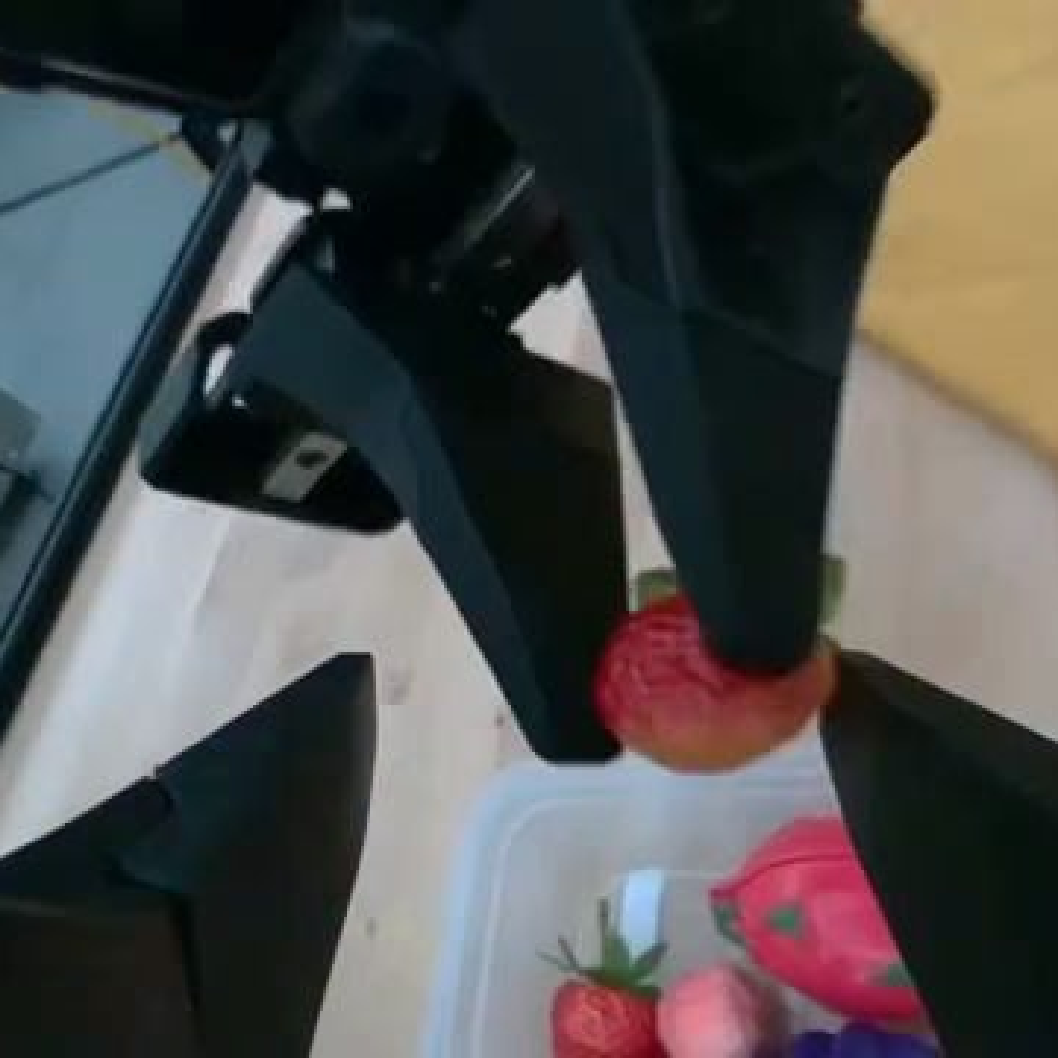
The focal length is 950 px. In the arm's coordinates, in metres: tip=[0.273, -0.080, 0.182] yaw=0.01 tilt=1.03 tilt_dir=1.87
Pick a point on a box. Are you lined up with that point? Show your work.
Box: at (750, 941)
Where the gripper would land, going straight down: (606, 702)
Offset right in the image ≈ -0.022 m, ignoring height (the point only appears right of the landing spot because of the viewpoint)
Offset up in the image ≈ 0.006 m, ignoring height (the point only appears below the landing spot because of the viewpoint)
Image right, in the arm's axes = (cos(yaw), sin(yaw)) = (cos(0.01), sin(0.01)) = (1.000, 0.010)
Image up, in the arm's axes = (-sin(yaw), cos(yaw)) = (-0.010, 1.000)
Move = offset right × image right + offset up × image up = -0.022 × (1.000, 0.010) + 0.006 × (-0.010, 1.000) = (-0.022, 0.006) m
New position = tip + move = (0.273, -0.080) + (-0.022, 0.006) = (0.251, -0.074) m
Length of the move = √((-0.022)² + 0.006²) = 0.023 m
Lined up (within 0.02 m)? 0.023 ≥ 0.02, so no
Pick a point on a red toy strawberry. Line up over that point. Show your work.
Red toy strawberry: at (712, 683)
Where the gripper would land, going straight down: (606, 702)
Offset right in the image ≈ 0.014 m
Offset up in the image ≈ -0.005 m
Image right, in the arm's axes = (cos(yaw), sin(yaw)) = (cos(0.01), sin(0.01)) = (1.000, 0.010)
Image up, in the arm's axes = (-sin(yaw), cos(yaw)) = (-0.010, 1.000)
Move = offset right × image right + offset up × image up = 0.014 × (1.000, 0.010) + (-0.005) × (-0.010, 1.000) = (0.014, -0.005) m
New position = tip + move = (0.273, -0.080) + (0.014, -0.005) = (0.287, -0.085) m
Length of the move = √(0.014² + (-0.005)²) = 0.015 m
Lined up to begin with (within 0.02 m)? 0.015 < 0.02, so yes
